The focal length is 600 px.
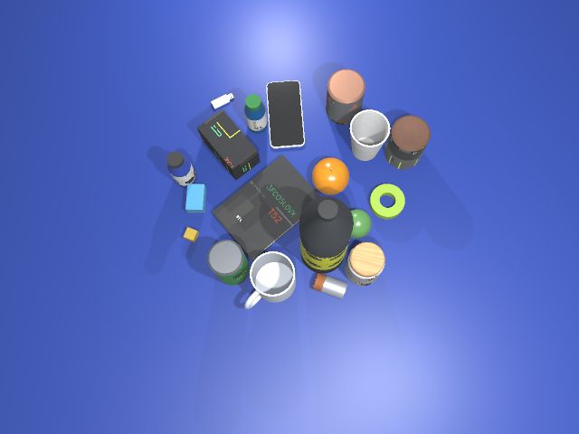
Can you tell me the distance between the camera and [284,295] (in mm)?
1107

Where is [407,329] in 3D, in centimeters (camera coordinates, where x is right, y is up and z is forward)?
(22.7, -21.6, 114.8)

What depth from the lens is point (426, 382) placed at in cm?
112.2

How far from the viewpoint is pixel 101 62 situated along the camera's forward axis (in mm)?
1316

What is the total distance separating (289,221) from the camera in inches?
46.91

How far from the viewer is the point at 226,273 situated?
106.3 centimetres

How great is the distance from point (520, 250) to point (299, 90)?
556 mm

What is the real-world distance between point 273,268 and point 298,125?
1.007 ft

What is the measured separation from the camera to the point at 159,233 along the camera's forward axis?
1.21 meters

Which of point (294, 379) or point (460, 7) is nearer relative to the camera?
point (294, 379)

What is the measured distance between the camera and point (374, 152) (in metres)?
1.18

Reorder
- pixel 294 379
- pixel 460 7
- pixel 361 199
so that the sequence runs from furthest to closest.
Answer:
pixel 460 7 → pixel 361 199 → pixel 294 379

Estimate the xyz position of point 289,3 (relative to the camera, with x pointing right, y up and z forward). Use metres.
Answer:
(-0.001, 0.480, 1.341)

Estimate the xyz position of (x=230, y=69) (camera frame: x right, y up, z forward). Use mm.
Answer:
(-129, 322, 1303)

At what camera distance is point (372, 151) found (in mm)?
1168

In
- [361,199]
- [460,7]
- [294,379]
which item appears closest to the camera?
[294,379]

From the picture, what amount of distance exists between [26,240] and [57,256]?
2.90 inches

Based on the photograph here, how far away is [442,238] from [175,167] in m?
0.54

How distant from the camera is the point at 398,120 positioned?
114.3cm

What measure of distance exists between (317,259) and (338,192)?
18.8 centimetres

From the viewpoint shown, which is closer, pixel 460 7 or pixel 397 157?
pixel 397 157

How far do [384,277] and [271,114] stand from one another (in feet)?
1.35
